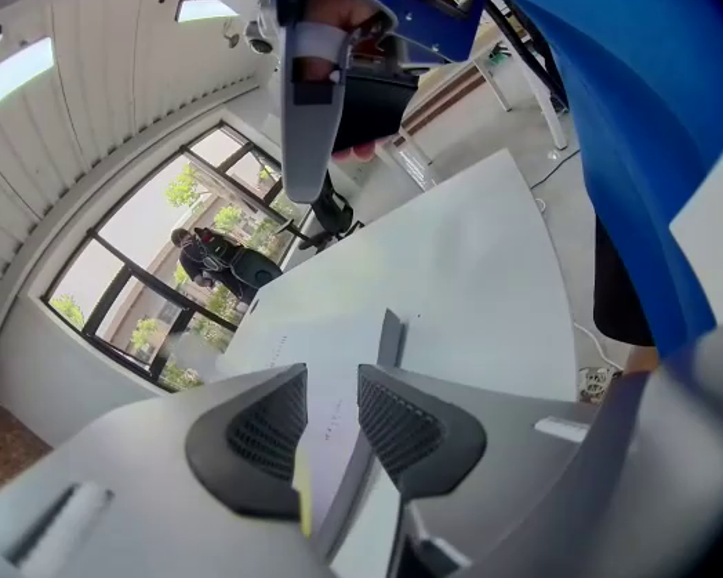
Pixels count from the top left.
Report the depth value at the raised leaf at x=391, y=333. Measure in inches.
approximately 6.0 in

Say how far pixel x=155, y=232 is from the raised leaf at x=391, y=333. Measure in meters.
approximately 2.863 m

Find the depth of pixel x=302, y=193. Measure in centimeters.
approximately 11.9 cm

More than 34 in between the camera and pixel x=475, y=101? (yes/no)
yes

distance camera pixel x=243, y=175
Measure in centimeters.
approximately 249.2 cm

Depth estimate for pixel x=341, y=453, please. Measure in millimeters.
approximately 115 mm

